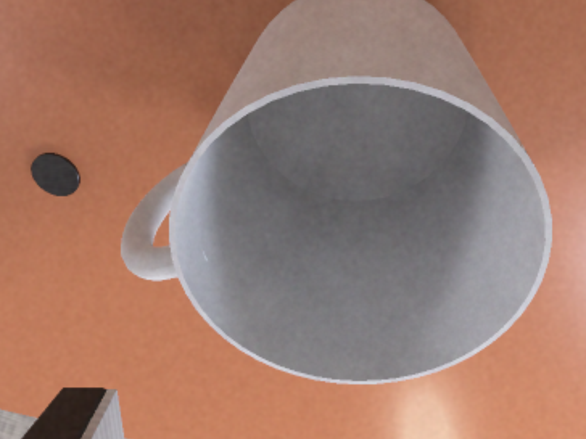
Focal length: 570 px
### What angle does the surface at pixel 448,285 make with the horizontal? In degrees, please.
about 89 degrees

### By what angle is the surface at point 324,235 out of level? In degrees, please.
about 89 degrees

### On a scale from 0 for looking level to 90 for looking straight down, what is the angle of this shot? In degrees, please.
about 56 degrees

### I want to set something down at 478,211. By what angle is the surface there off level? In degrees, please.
about 89 degrees

